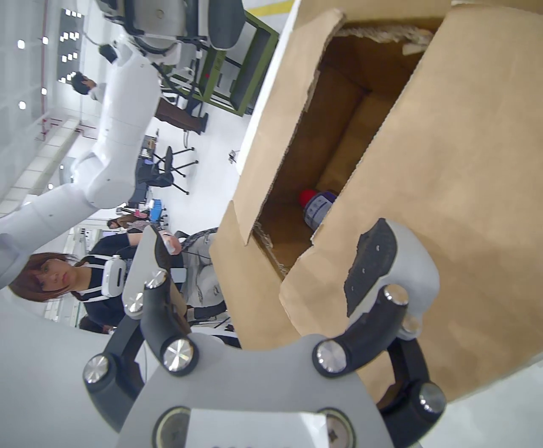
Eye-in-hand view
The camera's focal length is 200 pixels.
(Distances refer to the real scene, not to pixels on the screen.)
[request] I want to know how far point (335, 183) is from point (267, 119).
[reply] About 0.167 m, straight-line.
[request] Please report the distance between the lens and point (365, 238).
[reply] I'd say 0.101 m.
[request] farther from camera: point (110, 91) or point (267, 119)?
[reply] Point (110, 91) is deeper.
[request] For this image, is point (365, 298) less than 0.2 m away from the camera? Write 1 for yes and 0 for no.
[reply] 1
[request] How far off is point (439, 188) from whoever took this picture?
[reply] It's 0.105 m away.
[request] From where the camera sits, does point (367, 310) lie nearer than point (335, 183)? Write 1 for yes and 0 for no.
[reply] 1
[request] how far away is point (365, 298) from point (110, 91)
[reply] They're about 0.456 m apart.
